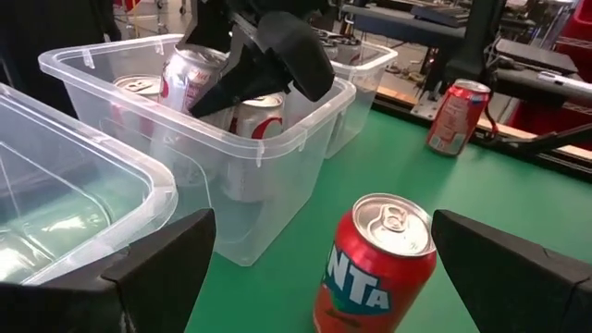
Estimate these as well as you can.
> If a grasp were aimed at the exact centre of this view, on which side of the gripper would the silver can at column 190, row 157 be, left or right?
left
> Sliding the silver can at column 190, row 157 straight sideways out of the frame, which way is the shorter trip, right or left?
left
